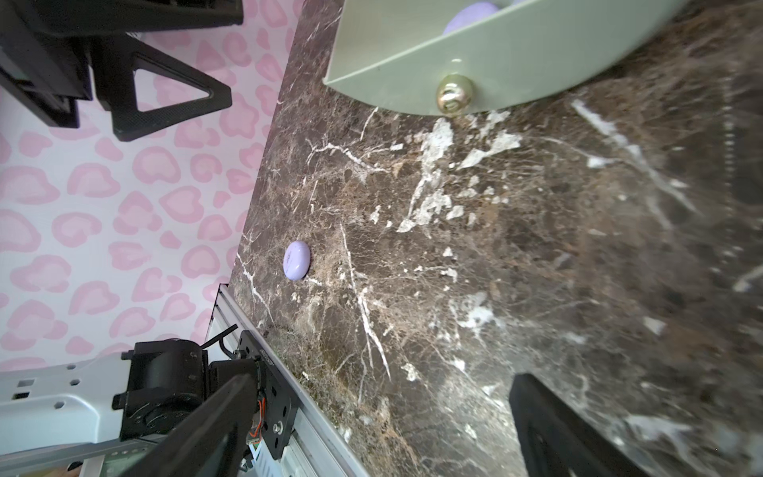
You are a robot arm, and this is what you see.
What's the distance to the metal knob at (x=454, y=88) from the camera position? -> 162 millimetres.
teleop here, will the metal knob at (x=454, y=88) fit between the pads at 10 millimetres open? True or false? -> false
